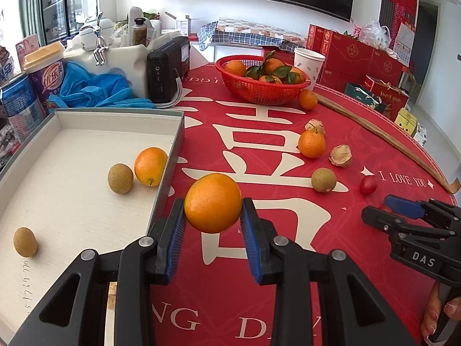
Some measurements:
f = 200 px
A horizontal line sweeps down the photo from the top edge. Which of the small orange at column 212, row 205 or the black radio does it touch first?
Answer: The black radio.
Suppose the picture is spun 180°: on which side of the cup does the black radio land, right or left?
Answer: Right.
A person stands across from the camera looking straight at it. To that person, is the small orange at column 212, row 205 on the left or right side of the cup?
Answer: Right.
